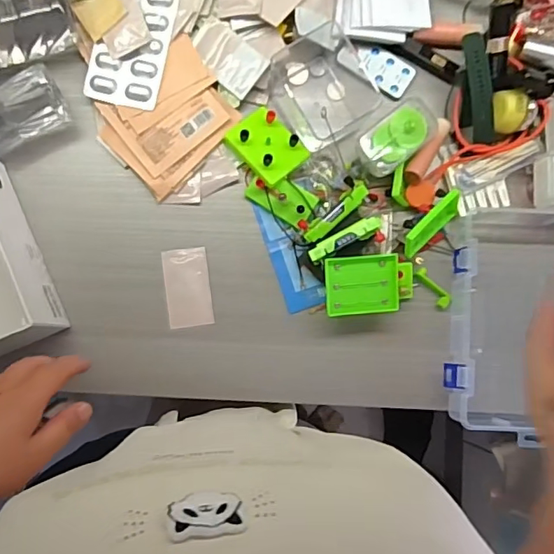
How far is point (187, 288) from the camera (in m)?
0.577
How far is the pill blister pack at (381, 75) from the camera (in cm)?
57.4
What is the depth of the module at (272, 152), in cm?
55.8
